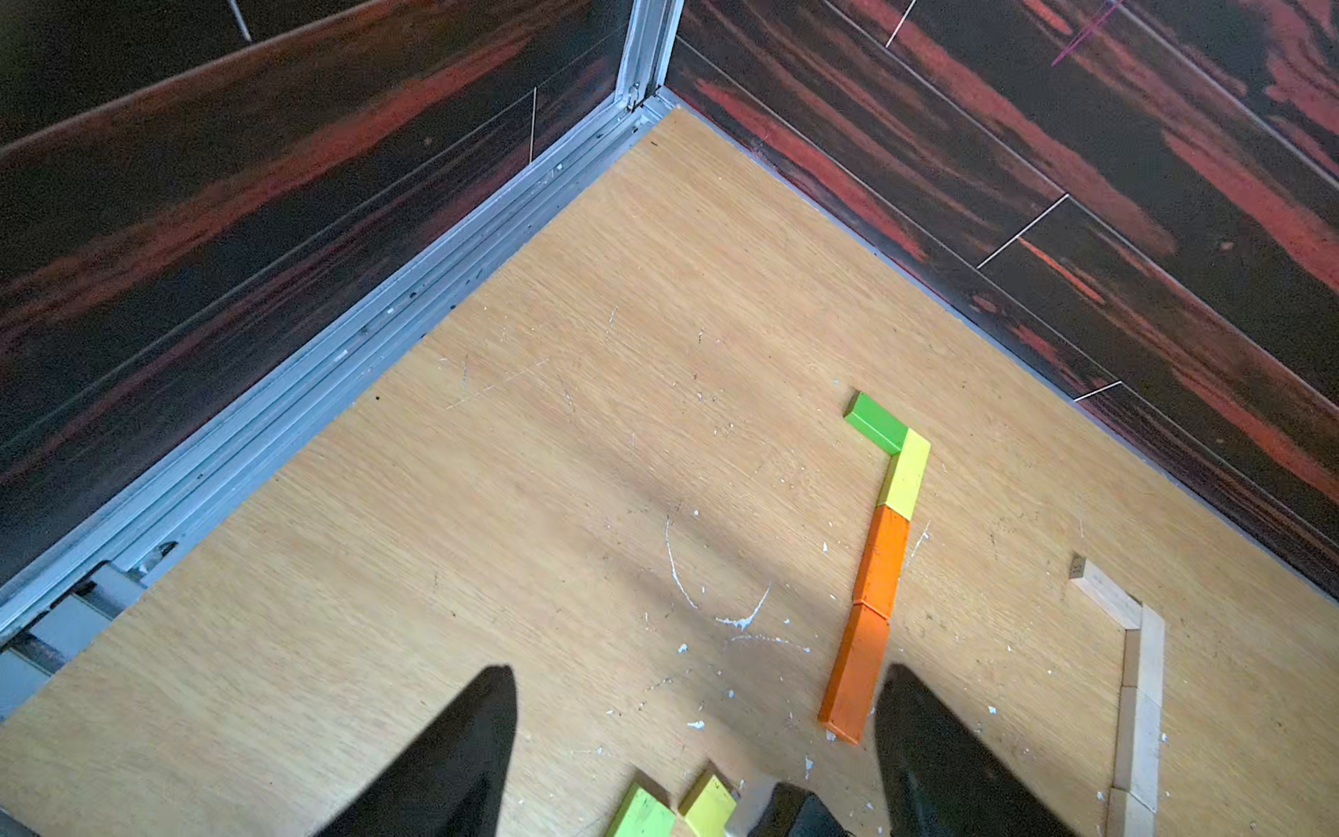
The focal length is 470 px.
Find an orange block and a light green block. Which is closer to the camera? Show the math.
Orange block: at (848, 699), depth ≈ 35.0 cm
Light green block: at (872, 420), depth ≈ 45.9 cm
Comparison: 35.0 < 45.9
Answer: orange block
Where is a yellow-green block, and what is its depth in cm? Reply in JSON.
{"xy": [904, 478], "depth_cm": 44.7}
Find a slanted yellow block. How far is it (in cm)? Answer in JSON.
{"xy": [708, 803], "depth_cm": 30.5}
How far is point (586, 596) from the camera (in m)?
0.329
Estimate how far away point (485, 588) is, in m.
0.310
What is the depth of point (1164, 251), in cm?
45.4
